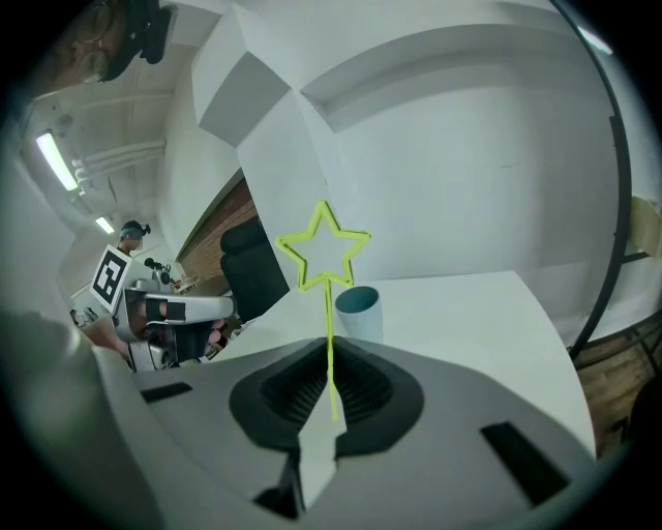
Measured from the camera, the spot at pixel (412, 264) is 0.618 metres away.
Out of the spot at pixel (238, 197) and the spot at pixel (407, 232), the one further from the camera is the spot at pixel (238, 197).
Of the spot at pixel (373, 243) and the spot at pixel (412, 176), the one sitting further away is the spot at pixel (373, 243).
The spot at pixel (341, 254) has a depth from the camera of 0.546 metres.
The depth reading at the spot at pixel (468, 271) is 0.507 metres.
